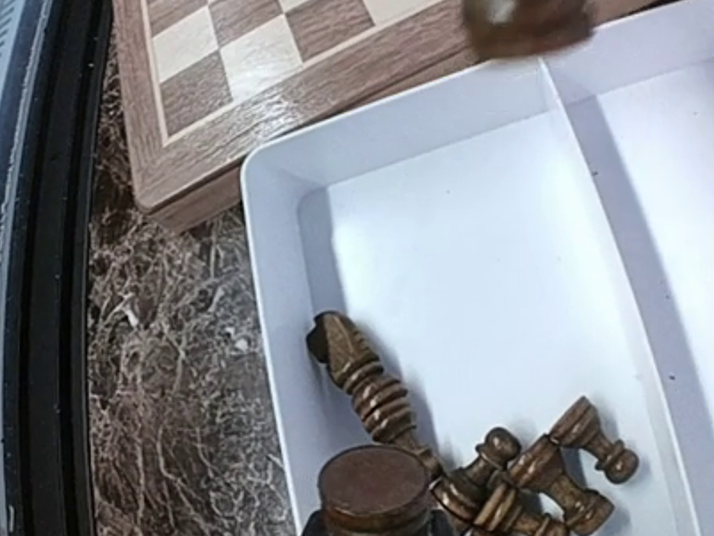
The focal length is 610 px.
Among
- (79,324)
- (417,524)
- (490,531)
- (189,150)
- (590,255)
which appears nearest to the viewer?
(417,524)

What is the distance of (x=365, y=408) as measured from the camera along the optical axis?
181mm

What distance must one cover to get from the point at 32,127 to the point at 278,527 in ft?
0.82

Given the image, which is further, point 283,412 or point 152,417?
point 152,417

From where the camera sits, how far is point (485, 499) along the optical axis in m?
0.16

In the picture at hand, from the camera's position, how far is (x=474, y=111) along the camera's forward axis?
0.641 feet

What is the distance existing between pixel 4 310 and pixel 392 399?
0.675 ft

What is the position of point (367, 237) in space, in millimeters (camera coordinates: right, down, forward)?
(4, -11, 212)

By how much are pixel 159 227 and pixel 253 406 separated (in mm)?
90

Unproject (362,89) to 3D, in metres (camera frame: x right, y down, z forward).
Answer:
(0.002, -0.061, 0.205)

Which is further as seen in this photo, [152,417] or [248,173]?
[152,417]

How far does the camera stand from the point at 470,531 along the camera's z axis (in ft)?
0.54

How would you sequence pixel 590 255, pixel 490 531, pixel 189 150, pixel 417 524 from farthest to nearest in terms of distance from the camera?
pixel 189 150 > pixel 590 255 > pixel 490 531 > pixel 417 524

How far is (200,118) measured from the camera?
0.23 metres

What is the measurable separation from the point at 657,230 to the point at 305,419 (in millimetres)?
124

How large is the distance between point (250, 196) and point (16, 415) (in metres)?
0.17

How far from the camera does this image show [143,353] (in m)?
0.23

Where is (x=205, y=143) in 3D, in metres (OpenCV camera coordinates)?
(-0.057, -0.046, 0.222)

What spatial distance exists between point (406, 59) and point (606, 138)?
74 millimetres

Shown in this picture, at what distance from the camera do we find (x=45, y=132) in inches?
11.79

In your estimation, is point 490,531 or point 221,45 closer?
point 490,531

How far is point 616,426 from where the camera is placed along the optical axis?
16.6 centimetres

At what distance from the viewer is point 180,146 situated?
0.742 ft
